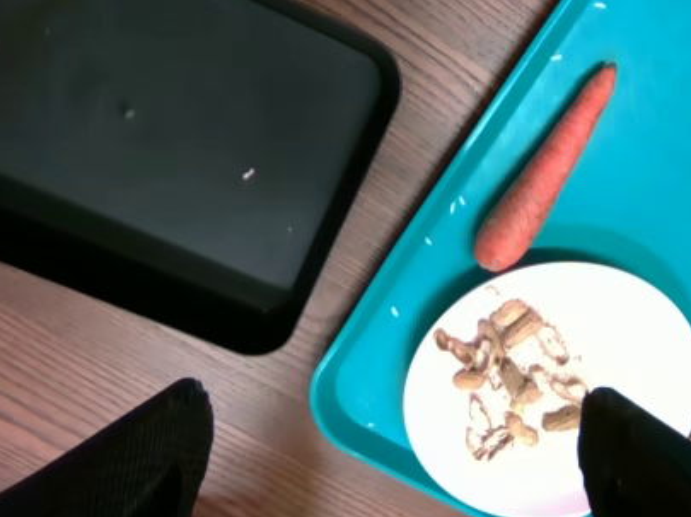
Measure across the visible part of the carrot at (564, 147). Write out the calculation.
Actual size ≈ 12.9 cm
Edge pixels: (484, 268), (617, 70)
Size in pixels = sqrt((617 - 484)^2 + (268 - 70)^2) = 239 px
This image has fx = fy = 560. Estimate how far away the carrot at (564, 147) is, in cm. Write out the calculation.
Depth = focal length * actual size / size in pixels = 560 * 12.9 / 239 = 30.2 cm
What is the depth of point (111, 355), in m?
0.352
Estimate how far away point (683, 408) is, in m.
0.350
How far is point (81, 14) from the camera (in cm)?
29.3
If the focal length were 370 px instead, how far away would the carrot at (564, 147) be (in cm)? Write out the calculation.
Depth = focal length * actual size / size in pixels = 370 * 12.9 / 239 = 20.0 cm
